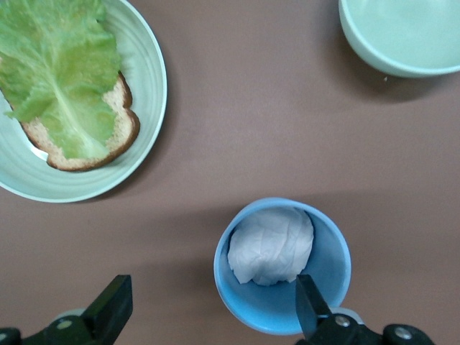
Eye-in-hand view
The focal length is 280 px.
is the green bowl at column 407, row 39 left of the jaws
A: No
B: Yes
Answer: A
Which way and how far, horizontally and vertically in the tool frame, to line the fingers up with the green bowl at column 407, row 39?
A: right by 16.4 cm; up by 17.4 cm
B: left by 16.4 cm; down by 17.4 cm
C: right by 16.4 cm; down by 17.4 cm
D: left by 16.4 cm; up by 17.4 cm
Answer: A
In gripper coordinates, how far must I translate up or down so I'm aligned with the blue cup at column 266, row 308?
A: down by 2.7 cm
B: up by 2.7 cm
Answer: A
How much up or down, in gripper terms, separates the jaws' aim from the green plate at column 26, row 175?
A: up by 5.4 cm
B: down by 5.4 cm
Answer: A
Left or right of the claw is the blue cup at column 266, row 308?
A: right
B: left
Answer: A
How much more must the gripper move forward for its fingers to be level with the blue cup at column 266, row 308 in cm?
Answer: 1.7 cm
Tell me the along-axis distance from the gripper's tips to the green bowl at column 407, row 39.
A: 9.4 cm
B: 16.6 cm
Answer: A
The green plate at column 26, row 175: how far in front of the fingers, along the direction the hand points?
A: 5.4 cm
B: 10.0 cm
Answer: B
